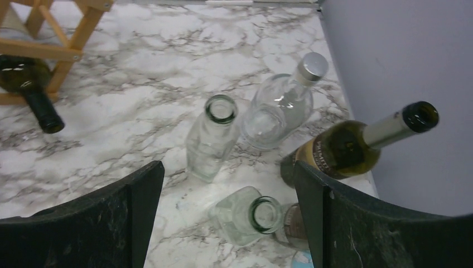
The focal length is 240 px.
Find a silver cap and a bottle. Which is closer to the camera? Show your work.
Silver cap: at (312, 66), depth ≈ 28.0 cm
Bottle: at (281, 109), depth ≈ 35.5 cm
Depths: 28.0 < 35.5
Closer: silver cap
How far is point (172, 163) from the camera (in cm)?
44.6
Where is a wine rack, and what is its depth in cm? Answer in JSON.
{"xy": [66, 53], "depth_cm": 37.2}
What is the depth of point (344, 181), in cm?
50.0
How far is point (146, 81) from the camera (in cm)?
48.8
